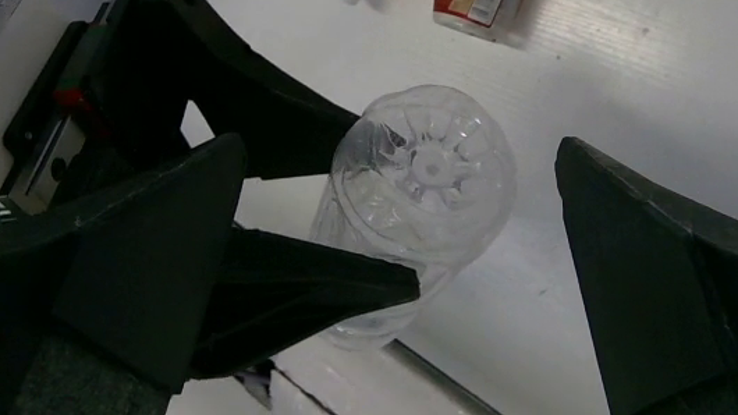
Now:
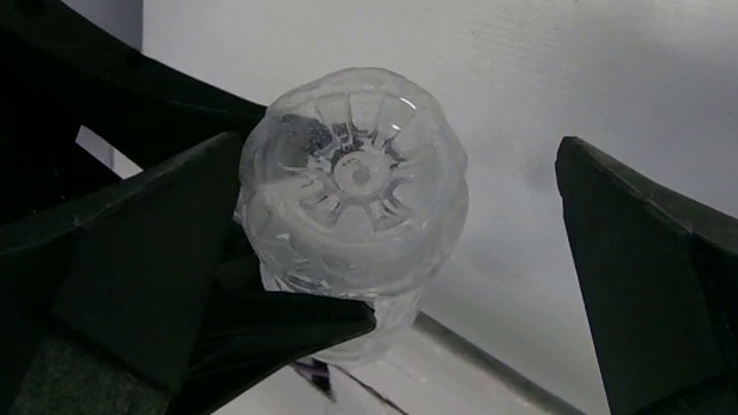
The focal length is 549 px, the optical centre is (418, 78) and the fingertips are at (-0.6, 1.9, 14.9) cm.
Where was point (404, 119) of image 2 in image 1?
[470, 130]
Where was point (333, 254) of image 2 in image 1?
[419, 220]
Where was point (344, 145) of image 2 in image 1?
[421, 144]
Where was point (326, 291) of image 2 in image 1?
[400, 254]
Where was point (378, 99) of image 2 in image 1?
[450, 112]
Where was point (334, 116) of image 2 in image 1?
[416, 121]
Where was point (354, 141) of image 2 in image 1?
[429, 142]
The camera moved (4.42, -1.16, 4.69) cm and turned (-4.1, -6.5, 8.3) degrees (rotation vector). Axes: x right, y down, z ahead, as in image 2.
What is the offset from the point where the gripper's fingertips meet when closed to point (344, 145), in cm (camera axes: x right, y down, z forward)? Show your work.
In image 1: (421, 144)
Lens distortion: small
With the camera's turn undone = (421, 144) rotated by (4.1, 6.5, -8.3) degrees = (490, 99)
Parallax in x = 490 - 344 = 146 px
Pixels from centre = 490 - 418 = 72 px
Depth = (focal length * move right - pixels from centre * move ahead) / parallax = (549 * 4.42 - 72 * 4.69) / 146 = (2426.58 - 337.68) / 146 = 2088.9 / 146 = 14.3 cm
Right of the camera = (x - centre x) * depth / focal length = (344 - 418) * 14.3 / 549 = -1.9 cm
Down from the camera = (y - centre y) * depth / focal length = (145 - 78) * 14.3 / 549 = 1.7 cm
Offset = (right, down, depth) - fingertips = (-1.9, 1.7, 14.3) - (-0.6, 1.9, 14.9) = (-1.3, -0.2, -0.6) cm
Between the fingers? yes
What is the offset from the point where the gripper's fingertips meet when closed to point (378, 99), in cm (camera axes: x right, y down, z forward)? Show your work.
In image 1: (450, 112)
Lens distortion: small
With the camera's turn undone = (450, 112) rotated by (4.1, 6.5, -8.3) degrees = (515, 63)
Parallax in x = 515 - 378 = 137 px
Pixels from centre = 515 - 418 = 97 px
Depth = (focal length * move right - pixels from centre * move ahead) / parallax = (549 * 4.42 - 97 * 4.69) / 137 = (2426.58 - 454.93) / 137 = 1971.65 / 137 = 14.4 cm
Right of the camera = (x - centre x) * depth / focal length = (378 - 418) * 14.4 / 549 = -1.0 cm
Down from the camera = (y - centre y) * depth / focal length = (99 - 78) * 14.4 / 549 = 0.6 cm
Offset = (right, down, depth) - fingertips = (-1.0, 0.6, 14.4) - (-0.6, 1.9, 14.9) = (-0.4, -1.3, -0.5) cm
Between the fingers? maybe
